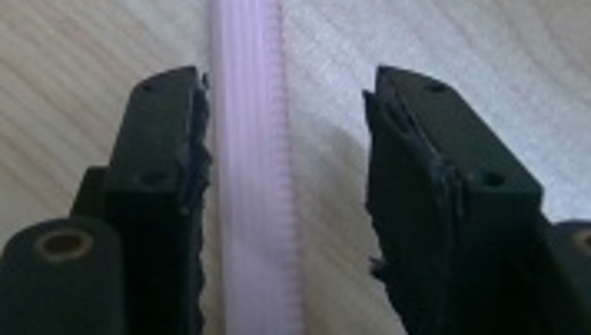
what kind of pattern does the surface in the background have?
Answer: light wood grain
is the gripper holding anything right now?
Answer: no, its jaws are open and nothing is gripped.
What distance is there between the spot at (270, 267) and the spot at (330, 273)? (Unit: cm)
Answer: Approximately 1.1 centimetres
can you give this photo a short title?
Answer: open gripper over a pink strip
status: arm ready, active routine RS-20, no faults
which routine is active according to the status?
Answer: RS-20
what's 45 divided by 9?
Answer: 5
